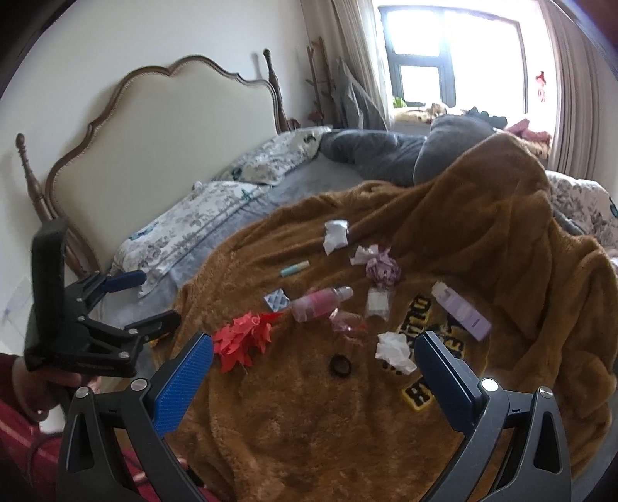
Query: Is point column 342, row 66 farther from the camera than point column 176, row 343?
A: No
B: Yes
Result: B
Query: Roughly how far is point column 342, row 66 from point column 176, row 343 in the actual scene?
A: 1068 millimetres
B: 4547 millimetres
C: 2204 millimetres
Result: C
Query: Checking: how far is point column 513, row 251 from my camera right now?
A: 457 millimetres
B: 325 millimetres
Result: B
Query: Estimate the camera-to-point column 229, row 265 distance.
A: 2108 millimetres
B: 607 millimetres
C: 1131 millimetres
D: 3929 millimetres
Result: B
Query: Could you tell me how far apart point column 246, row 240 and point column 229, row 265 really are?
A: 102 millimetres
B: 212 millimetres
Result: A
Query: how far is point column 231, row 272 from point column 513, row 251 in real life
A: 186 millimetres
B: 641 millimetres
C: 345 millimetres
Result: B
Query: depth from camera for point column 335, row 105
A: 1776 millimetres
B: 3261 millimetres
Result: A
